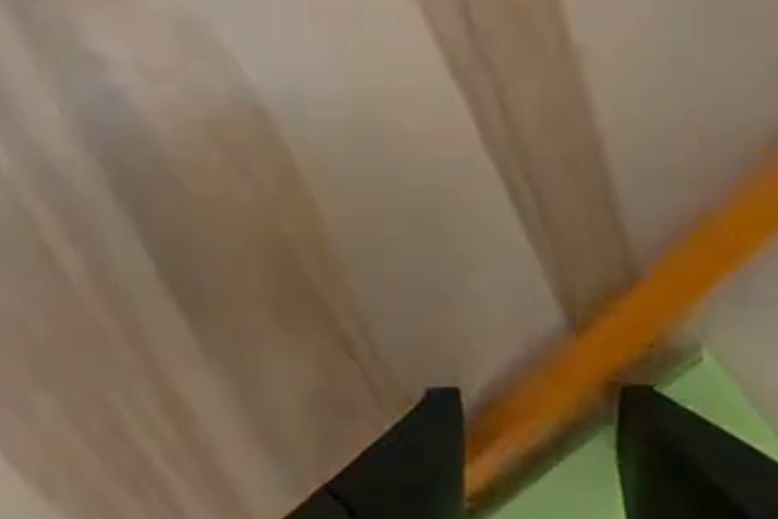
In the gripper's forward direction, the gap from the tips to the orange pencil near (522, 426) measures 0.01 m.
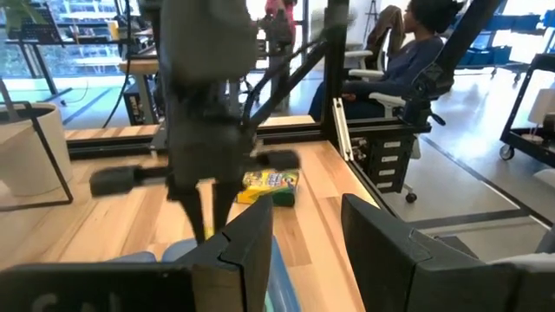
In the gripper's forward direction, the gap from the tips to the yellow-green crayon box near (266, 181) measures 0.35 m.
